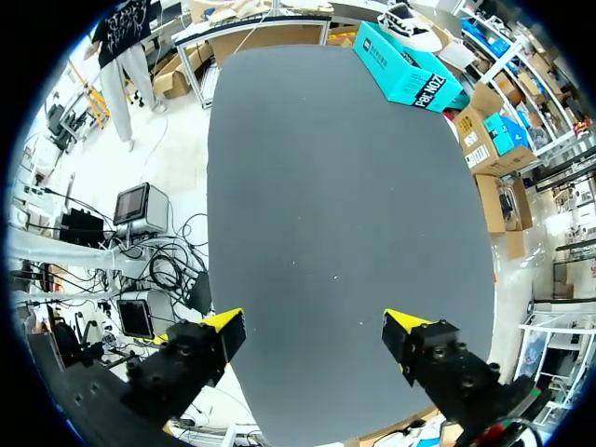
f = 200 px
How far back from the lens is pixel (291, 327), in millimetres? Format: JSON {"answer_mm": 305}
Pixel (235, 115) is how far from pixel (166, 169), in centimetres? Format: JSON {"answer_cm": 106.1}
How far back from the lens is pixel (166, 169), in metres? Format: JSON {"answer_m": 1.008}
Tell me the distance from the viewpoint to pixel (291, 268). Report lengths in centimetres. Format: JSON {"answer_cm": 32.1}
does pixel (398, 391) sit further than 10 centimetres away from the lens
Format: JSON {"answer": true}
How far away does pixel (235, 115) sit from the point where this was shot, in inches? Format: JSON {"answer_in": 14.1}
